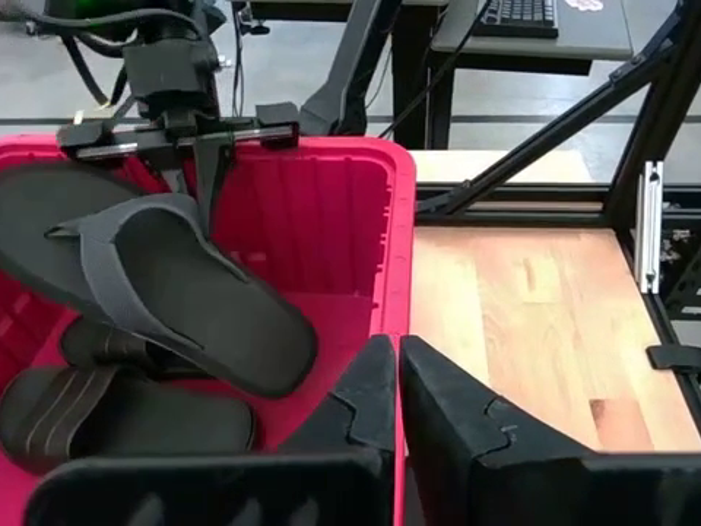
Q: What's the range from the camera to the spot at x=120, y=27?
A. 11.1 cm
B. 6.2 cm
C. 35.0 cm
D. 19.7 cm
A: C
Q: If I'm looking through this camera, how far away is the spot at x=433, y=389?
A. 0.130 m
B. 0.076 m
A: B
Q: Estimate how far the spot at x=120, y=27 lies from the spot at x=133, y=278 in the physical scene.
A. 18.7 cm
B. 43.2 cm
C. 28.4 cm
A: A
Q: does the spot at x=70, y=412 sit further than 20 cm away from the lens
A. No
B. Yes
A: B
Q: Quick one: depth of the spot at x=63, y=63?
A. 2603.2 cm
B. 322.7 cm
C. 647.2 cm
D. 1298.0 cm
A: B
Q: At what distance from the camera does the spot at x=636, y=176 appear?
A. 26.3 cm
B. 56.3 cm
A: B
